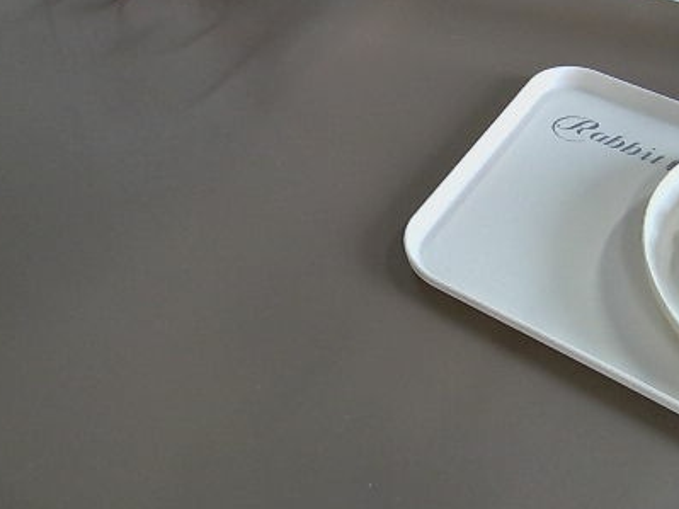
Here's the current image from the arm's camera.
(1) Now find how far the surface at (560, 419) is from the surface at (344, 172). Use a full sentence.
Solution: From the surface at (344, 172) to the surface at (560, 419) it is 20.5 cm.
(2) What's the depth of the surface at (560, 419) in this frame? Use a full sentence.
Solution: The camera sees the surface at (560, 419) at a depth of 39.3 cm.
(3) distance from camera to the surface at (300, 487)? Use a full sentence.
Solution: Relative to the camera, the surface at (300, 487) sits at a depth of 37.6 cm.
